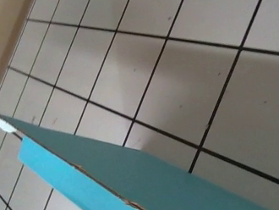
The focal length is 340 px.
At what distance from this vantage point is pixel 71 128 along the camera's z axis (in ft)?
1.523

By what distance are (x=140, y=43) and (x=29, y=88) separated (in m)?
0.264

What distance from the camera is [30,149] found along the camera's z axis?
0.248m

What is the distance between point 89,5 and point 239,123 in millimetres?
338

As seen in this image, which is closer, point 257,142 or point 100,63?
point 257,142

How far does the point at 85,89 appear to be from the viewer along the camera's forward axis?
468 millimetres

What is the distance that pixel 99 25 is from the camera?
493 millimetres

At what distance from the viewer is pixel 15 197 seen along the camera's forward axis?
0.515 m

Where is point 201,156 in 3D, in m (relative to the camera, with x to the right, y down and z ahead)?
(0.057, 0.047, 0.304)

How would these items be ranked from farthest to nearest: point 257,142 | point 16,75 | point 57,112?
point 16,75, point 57,112, point 257,142

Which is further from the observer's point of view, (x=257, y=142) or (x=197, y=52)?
(x=197, y=52)

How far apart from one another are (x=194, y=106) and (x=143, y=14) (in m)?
0.162

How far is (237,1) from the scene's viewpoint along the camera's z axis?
331 millimetres

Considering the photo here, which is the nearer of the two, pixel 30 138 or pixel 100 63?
pixel 30 138

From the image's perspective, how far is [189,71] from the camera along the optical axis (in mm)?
346

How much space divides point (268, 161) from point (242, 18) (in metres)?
0.141

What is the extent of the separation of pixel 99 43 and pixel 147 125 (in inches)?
6.69

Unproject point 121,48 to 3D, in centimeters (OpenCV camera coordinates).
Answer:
(-2.2, -7.1, 43.9)

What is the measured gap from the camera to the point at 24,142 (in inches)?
10.05

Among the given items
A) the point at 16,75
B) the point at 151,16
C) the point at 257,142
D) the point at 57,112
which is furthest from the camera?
the point at 16,75

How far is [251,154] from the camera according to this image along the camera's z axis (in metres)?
0.269

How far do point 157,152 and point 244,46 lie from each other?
5.25 inches

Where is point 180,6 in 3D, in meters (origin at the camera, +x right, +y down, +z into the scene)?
(0.047, -0.111, 0.387)
